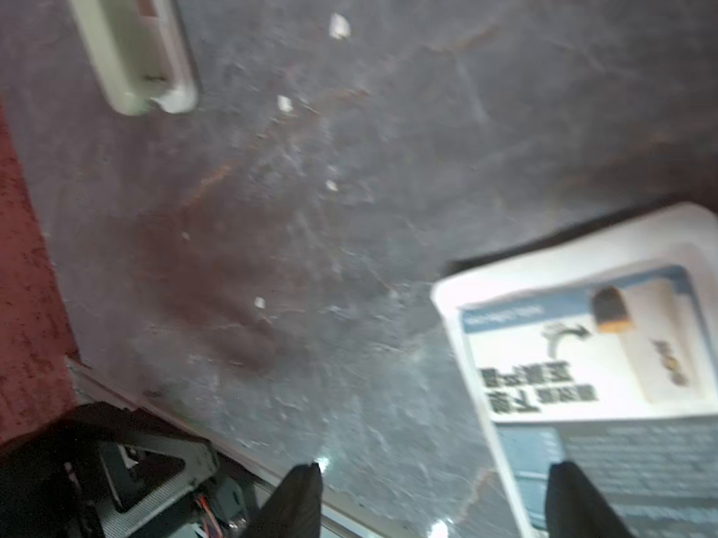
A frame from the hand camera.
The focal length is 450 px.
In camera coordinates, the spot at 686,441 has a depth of 11.9 cm.
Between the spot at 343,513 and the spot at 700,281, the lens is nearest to the spot at 700,281.
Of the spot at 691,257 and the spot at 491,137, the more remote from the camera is the spot at 491,137.
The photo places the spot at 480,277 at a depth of 15.8 cm.
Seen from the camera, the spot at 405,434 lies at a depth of 22.5 cm.
